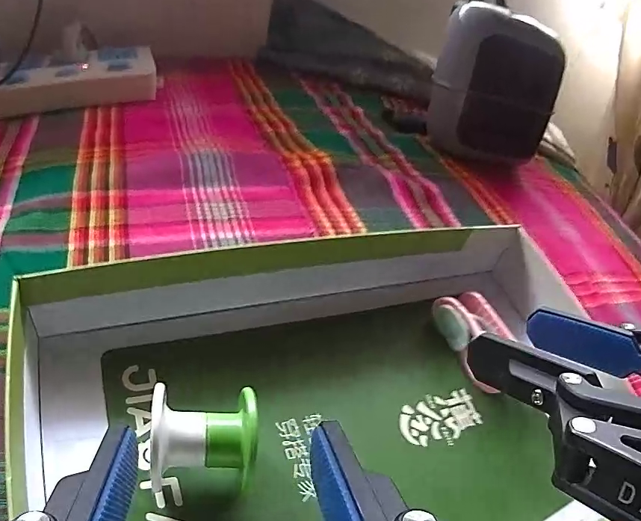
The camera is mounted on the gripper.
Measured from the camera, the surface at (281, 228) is 0.245 m away.
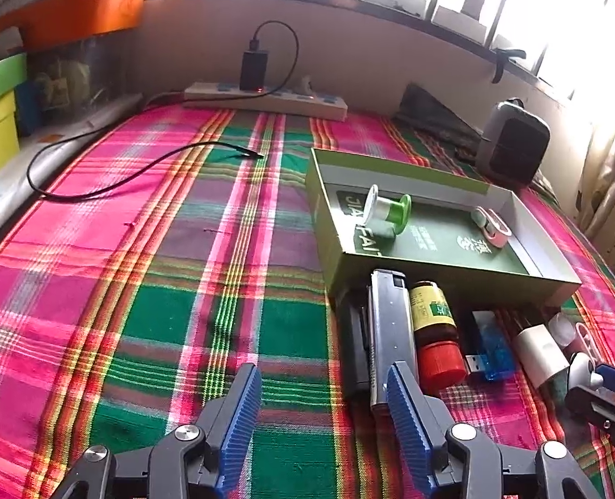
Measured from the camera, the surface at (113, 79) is 0.441 m away.
